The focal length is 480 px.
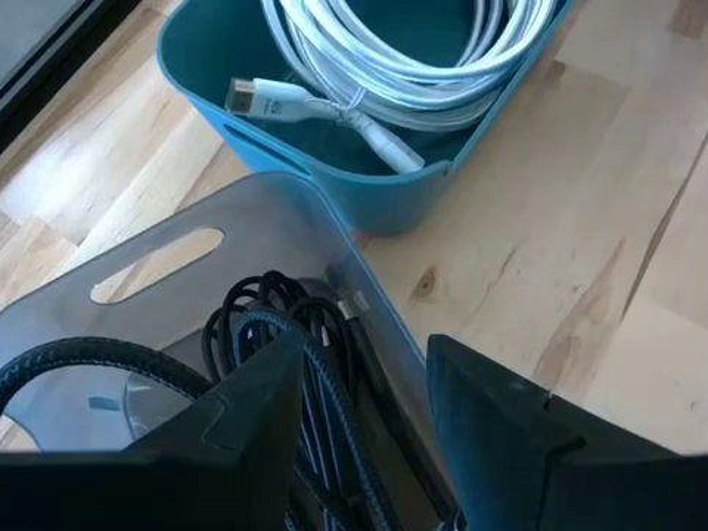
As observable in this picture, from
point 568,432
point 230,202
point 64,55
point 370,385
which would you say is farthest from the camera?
point 64,55

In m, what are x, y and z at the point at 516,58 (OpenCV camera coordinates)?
(0.076, -0.097, 0.228)

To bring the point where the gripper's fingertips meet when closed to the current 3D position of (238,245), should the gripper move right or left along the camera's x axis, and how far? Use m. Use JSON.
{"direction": "left", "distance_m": 0.052}

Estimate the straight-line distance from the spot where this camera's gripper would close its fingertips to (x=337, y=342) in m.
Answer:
0.099

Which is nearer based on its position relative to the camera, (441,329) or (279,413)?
(279,413)

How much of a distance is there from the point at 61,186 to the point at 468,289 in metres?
0.248

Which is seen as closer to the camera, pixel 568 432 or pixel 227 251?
pixel 568 432

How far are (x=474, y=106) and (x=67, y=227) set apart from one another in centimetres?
23.8

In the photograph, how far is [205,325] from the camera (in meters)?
0.236

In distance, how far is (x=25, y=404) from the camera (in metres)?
0.220

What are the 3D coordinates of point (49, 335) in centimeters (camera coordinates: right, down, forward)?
(-12.2, 2.8, 18.1)

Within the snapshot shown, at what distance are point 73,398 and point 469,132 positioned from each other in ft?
0.800

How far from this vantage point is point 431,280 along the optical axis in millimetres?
239

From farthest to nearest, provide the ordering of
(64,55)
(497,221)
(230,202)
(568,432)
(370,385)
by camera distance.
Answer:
(64,55)
(497,221)
(370,385)
(230,202)
(568,432)

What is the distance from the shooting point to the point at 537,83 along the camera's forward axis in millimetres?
276

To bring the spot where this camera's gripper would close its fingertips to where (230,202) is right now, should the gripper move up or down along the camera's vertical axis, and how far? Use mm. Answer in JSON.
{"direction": "up", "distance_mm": 44}

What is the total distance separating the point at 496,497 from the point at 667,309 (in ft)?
0.630

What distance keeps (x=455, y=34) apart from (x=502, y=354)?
191 mm

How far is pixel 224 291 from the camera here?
0.737 feet

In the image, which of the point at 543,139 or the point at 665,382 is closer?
the point at 665,382

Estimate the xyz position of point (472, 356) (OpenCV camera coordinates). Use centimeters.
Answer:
(2.3, 1.8, 9.3)

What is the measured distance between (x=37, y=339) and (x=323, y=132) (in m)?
0.176

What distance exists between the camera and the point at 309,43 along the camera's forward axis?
0.215 metres

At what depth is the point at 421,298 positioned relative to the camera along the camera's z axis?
0.236 metres

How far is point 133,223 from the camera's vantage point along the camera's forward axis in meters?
0.268

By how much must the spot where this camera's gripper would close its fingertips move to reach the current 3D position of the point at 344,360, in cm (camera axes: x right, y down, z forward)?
(-0.7, 2.1, 9.7)

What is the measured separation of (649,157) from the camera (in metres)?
0.252
